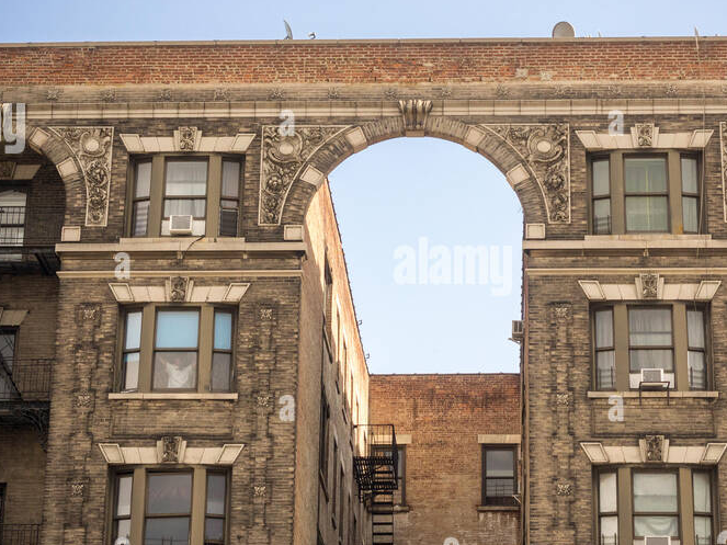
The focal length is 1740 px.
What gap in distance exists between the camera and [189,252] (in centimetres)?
3899

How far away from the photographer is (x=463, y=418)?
196ft

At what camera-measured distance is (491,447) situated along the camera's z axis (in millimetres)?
59186

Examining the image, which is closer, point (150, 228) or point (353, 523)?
point (150, 228)

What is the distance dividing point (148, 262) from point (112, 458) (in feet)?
14.8

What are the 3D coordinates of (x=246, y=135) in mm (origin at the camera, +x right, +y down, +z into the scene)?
(-2663, -3116, 39909)

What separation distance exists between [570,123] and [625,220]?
2642mm

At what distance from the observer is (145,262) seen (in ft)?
128

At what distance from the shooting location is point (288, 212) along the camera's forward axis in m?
39.4

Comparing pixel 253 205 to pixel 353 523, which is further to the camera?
pixel 353 523

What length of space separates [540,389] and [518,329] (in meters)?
16.0

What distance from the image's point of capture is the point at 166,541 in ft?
122

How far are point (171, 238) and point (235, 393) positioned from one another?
3892 mm

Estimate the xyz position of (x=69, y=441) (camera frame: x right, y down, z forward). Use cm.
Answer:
(-635, 366, 3795)

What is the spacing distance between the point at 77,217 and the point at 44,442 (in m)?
5.10

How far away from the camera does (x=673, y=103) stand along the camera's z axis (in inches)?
1556

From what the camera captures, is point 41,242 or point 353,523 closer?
point 41,242

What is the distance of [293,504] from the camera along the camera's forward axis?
37.4 m

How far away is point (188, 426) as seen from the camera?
37.9m

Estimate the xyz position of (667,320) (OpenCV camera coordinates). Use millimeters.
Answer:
(6704, 1062, 38160)

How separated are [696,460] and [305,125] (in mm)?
11649
